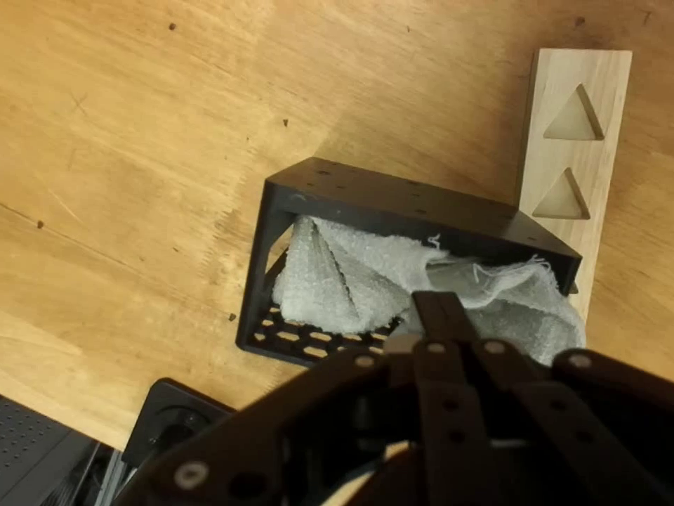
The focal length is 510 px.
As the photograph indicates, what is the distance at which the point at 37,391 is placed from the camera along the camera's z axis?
40.9cm

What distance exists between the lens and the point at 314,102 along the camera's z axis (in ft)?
1.088

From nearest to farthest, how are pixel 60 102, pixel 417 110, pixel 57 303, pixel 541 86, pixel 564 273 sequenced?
pixel 564 273
pixel 541 86
pixel 417 110
pixel 60 102
pixel 57 303

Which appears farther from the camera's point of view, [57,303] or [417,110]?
[57,303]

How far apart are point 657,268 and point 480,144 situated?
0.142 meters

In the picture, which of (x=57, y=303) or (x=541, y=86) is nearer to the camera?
(x=541, y=86)

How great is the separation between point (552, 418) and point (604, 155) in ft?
0.859

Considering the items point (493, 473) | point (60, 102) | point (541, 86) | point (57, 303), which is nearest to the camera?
point (493, 473)

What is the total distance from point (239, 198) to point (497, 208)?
0.169 meters

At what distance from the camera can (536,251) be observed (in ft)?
0.666

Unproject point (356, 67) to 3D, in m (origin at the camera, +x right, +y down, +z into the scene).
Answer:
(0.012, -0.116, 0.323)

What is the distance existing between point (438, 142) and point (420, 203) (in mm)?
98

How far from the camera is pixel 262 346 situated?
235mm

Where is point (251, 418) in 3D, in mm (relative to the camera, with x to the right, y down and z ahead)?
(-17, 32, 100)

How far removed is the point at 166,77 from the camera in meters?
0.338

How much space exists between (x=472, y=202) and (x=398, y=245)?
0.363ft

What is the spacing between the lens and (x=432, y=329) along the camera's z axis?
0.139 meters

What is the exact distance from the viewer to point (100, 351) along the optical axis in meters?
0.394

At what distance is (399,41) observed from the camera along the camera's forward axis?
31.7 centimetres

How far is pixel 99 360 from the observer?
396 millimetres

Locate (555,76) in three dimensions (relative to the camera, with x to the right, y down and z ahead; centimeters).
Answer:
(12.8, -10.3, 30.1)

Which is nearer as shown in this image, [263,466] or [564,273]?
[263,466]

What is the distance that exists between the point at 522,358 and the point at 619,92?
9.56 inches
